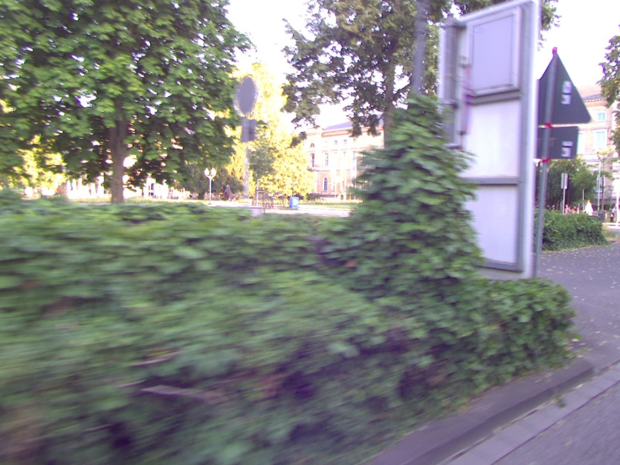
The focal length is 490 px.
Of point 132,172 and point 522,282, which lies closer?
point 522,282

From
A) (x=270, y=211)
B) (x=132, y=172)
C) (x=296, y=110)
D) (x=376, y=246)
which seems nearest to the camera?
(x=376, y=246)

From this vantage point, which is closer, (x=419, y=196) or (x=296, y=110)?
(x=419, y=196)

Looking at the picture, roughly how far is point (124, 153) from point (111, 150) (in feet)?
5.46

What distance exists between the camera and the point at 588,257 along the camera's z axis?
490 inches

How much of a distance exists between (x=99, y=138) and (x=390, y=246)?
1583 cm

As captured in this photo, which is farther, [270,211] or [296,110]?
[296,110]

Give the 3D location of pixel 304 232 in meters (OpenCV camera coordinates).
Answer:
(-0.04, 0.00, 3.69)

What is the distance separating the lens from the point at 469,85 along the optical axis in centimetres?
413

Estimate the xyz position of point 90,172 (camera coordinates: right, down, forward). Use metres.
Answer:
(-7.96, -2.11, 17.62)

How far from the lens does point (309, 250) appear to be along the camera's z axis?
12.1 feet

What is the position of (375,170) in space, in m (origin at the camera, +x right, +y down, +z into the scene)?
(0.50, -0.46, 3.77)

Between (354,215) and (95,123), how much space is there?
1371 cm

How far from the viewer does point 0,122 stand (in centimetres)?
1390

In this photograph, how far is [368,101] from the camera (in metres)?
17.2

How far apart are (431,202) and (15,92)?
13.6 metres

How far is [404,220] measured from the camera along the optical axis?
3.53 metres

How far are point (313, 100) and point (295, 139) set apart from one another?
191 centimetres

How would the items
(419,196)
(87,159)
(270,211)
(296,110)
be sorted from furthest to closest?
(87,159) > (296,110) > (270,211) > (419,196)

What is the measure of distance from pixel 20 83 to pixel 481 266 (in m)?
14.5

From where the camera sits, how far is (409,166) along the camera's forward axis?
137 inches

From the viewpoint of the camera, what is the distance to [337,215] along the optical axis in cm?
391

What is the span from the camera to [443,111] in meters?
3.68
